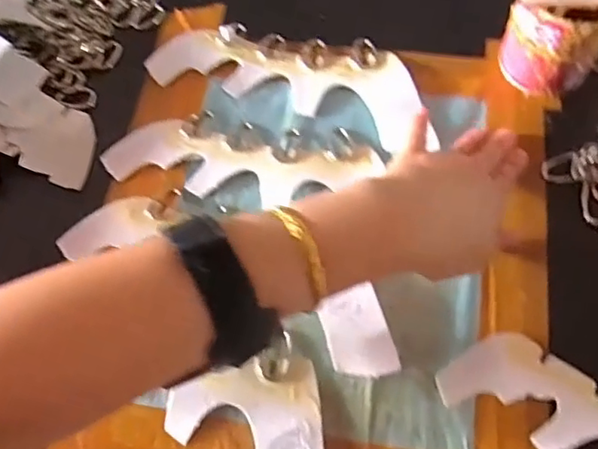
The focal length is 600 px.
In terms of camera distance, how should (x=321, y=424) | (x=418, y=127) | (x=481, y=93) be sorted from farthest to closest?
(x=481, y=93)
(x=418, y=127)
(x=321, y=424)

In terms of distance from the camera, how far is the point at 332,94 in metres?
0.454

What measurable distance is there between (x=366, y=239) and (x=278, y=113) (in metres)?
0.194

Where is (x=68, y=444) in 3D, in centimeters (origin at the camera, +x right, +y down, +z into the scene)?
(-13.2, 12.6, 34.5)

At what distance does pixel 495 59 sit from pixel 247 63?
19.1cm

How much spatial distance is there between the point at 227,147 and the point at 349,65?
0.116 m

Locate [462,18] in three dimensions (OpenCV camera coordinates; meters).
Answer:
(0.143, -0.181, 0.530)

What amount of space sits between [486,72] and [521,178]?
9.6cm

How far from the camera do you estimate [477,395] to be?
13.78 inches

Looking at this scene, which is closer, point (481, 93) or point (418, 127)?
point (418, 127)

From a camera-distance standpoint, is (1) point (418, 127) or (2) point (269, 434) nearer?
(2) point (269, 434)

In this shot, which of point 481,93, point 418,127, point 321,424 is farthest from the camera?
point 481,93

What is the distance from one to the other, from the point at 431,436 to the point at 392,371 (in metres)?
0.041

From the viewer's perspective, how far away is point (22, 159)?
16.32 inches

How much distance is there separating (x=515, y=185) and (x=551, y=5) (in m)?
0.119

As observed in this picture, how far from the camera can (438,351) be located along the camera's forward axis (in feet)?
1.192

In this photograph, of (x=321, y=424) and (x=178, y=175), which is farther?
(x=178, y=175)

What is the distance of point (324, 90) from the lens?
0.455 metres

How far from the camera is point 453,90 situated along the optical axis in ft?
1.466

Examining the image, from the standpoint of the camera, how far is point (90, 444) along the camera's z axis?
34.6 centimetres

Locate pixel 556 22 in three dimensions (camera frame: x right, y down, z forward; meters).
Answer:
(0.169, -0.132, 0.396)

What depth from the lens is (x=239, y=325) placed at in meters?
0.261

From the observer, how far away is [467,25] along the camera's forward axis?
0.531 metres
